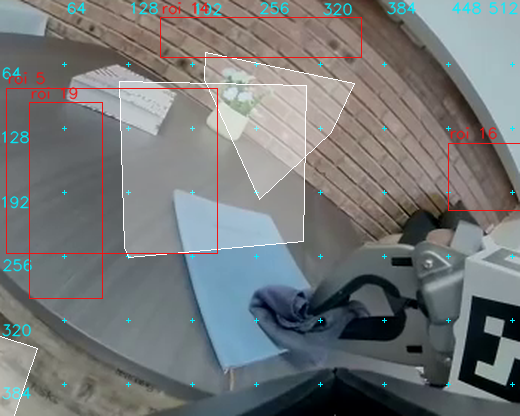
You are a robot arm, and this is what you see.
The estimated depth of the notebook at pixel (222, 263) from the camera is 23.0 centimeters.
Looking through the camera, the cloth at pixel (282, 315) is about 17.0 centimeters away.
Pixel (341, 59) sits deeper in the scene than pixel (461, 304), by 64.8 centimeters.
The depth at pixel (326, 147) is 82.7 centimeters.
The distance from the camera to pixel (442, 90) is 65.9 centimeters.
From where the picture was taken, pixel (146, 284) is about 17.3 centimeters away.
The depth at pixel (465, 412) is 2.8 centimeters.
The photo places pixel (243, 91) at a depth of 61.9 centimeters.
